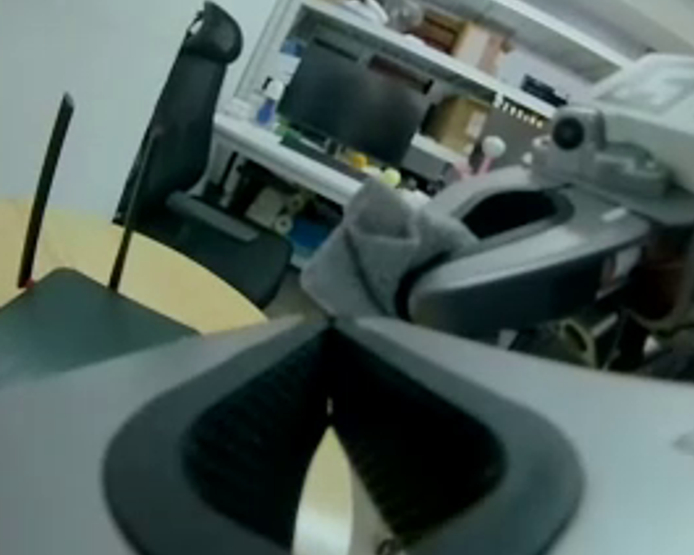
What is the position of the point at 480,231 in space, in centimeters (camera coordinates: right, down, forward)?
(6.4, -2.0, 18.8)

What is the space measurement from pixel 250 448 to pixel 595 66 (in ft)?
8.777

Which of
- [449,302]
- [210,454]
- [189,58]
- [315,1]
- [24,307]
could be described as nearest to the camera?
[210,454]

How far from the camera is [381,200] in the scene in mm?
132

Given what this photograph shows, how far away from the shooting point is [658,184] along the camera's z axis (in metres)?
0.148

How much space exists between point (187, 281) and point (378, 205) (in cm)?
48.2

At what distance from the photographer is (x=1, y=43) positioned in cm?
35.4

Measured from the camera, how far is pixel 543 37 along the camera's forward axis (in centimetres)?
184.2

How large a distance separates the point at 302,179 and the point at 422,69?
1.272m

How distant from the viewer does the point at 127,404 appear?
0.239 feet

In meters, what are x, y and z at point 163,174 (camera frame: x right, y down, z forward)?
(-0.567, -0.293, 1.116)

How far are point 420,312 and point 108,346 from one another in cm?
30.1

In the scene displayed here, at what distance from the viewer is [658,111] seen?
0.471ft

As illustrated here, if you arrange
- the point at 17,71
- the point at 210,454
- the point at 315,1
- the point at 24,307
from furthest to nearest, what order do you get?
the point at 315,1, the point at 17,71, the point at 24,307, the point at 210,454

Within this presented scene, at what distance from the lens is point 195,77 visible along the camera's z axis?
43.79 inches

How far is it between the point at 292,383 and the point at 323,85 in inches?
71.83

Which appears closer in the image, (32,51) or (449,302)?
(449,302)

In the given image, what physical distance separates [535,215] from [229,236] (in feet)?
2.769

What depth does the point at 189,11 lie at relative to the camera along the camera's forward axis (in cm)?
74.8

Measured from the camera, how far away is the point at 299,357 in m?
0.105

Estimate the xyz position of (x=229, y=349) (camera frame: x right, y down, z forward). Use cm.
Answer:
(-2.8, 1.8, 9.7)

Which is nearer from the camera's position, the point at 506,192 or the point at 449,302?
the point at 449,302

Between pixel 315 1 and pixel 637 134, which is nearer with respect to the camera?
pixel 637 134
